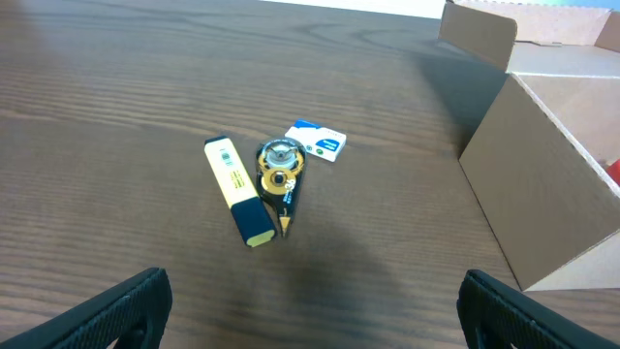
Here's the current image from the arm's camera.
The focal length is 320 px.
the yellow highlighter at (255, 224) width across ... 2.4 cm
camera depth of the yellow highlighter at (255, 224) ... 23.5 cm
